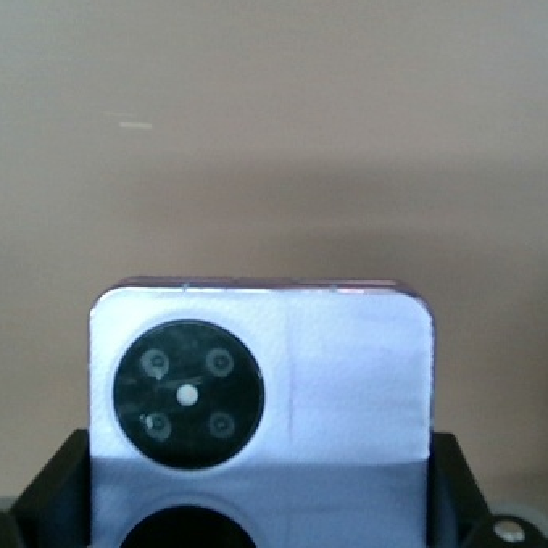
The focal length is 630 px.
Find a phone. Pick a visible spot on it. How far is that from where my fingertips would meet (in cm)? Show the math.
Where the fingertips would meet: at (269, 455), depth ≈ 16.4 cm
Phone: at (261, 423), depth ≈ 13.5 cm
Ahead = object depth − fingertip depth = 13.5 − 16.4 = -2.9 cm
Right of the fingertips ≈ 0.0 cm
Down from the fingertips ≈ -1.8 cm
Straight-line distance = √(ahead² + right² + down²) = √((-2.9)² + 0.0² + (-1.8)²) = 3.4 cm
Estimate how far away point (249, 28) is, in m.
0.320
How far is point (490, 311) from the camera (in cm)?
38.5
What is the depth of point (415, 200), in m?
0.359
